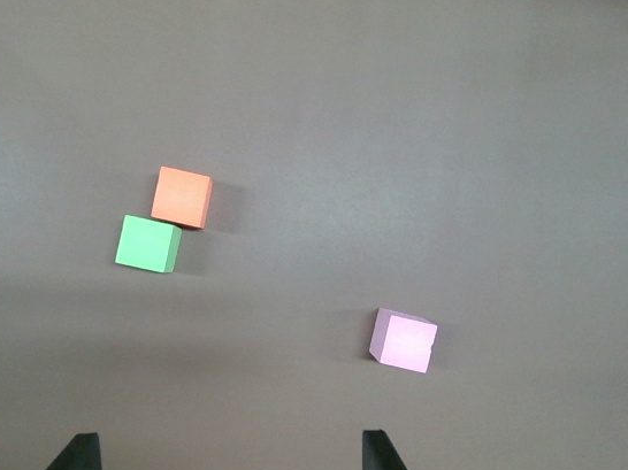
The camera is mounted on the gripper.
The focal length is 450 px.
[request] What lateral direction should the gripper take to approach the pink block at (x=401, y=343)?
[reply] right
[request] The pink block at (x=401, y=343) doesn't move. Which way, right or left, does the green block at (x=148, y=241) need to travel in the image to reach it?
[reply] right
[request] In relation to the pink block at (x=401, y=343), is the orange block at (x=184, y=192) right or left in the image?
[reply] left
[request] Relative to the photo, should the pink block at (x=401, y=343) be pushed down or up so it arrives at the orange block at (x=184, y=192)?
[reply] up
